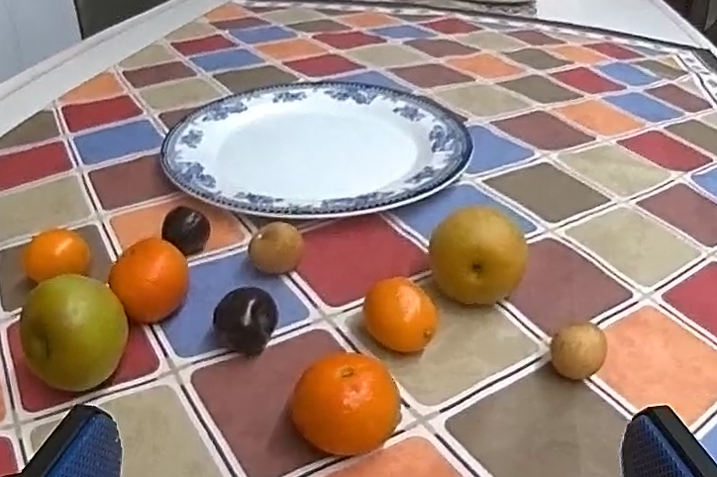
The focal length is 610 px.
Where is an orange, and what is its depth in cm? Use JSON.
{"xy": [344, 404], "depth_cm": 20.6}
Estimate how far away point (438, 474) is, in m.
0.212
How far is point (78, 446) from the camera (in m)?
0.091
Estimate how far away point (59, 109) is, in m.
0.502
